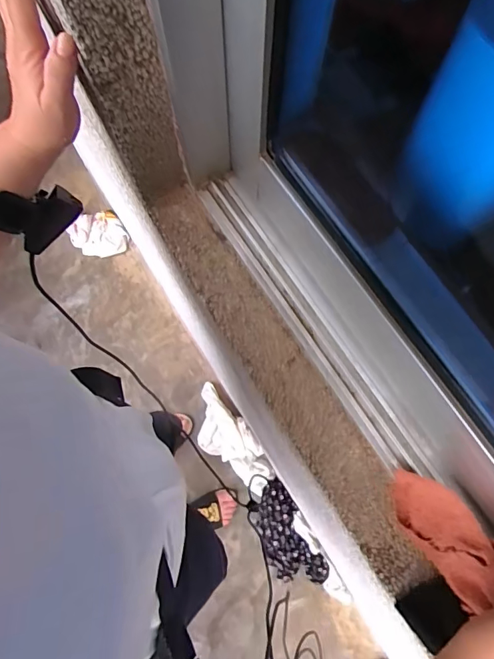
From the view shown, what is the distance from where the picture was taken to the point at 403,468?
1.384 ft

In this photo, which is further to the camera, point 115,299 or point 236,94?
point 115,299

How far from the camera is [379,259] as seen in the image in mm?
480

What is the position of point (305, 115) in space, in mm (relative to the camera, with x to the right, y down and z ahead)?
(127, -463, 947)

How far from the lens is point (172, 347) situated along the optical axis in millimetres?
1373

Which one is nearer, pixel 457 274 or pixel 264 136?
pixel 264 136

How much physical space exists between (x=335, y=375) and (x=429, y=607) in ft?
0.716

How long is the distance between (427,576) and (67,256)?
1.370 metres

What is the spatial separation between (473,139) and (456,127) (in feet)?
0.087

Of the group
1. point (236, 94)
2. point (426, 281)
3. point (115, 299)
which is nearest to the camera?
point (426, 281)

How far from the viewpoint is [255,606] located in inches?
48.63

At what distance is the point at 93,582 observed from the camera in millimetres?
278

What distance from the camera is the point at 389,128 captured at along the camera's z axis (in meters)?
0.934

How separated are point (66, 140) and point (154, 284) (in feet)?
3.535

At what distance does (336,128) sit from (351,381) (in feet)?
2.334

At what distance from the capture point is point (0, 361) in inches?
10.98

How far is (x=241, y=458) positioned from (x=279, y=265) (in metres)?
0.899

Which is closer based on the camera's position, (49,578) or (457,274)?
(49,578)

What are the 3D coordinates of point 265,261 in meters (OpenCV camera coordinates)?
(0.021, -0.075, 0.486)

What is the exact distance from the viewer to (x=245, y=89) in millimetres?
726

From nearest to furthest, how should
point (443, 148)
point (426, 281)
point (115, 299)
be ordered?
point (426, 281)
point (443, 148)
point (115, 299)

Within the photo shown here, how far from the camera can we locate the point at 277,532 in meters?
1.205

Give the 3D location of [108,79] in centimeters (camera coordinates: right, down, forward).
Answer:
(-10.7, -19.3, 33.9)
